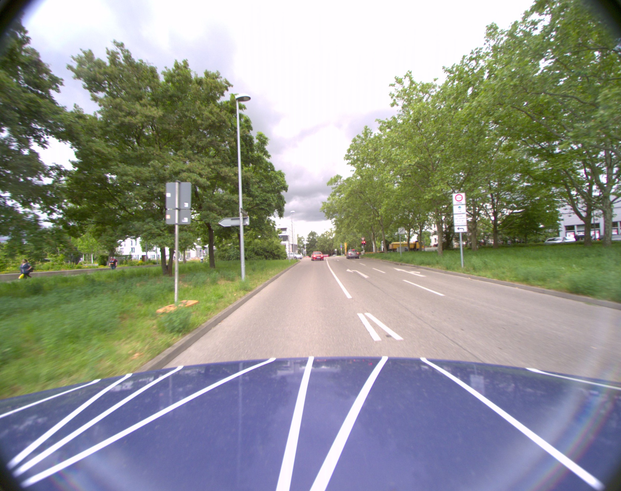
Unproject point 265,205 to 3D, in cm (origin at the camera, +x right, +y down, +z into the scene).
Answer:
(-319, -292, 1496)

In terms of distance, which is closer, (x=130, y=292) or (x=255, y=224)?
(x=130, y=292)

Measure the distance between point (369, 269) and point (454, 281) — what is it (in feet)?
20.6

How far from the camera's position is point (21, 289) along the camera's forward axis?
29.1 feet

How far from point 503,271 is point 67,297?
1596 centimetres

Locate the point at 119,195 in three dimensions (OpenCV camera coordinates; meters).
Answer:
(-8.14, -2.20, 9.23)

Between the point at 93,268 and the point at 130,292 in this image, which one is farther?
the point at 93,268

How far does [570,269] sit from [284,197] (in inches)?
631

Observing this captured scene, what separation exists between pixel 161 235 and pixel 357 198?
23.3 m

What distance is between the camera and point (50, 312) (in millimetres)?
5103

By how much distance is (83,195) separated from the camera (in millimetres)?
9566

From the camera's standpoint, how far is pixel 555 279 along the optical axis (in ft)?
22.7

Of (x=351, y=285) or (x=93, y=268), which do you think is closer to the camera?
(x=351, y=285)

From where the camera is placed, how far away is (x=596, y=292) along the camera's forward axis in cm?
538

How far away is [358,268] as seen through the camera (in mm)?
15962

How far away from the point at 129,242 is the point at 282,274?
24.1 feet

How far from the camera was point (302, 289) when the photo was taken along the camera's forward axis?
348 inches

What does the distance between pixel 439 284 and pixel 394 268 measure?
696cm

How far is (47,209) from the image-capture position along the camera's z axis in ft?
24.3

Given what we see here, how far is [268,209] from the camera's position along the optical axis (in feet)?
49.4

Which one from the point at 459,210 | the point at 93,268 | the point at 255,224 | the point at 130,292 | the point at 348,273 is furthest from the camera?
the point at 93,268

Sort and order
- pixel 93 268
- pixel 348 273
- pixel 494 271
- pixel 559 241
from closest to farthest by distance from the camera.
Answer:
pixel 494 271 → pixel 348 273 → pixel 93 268 → pixel 559 241

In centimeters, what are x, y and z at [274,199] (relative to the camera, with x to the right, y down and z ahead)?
(-266, -344, 1562)
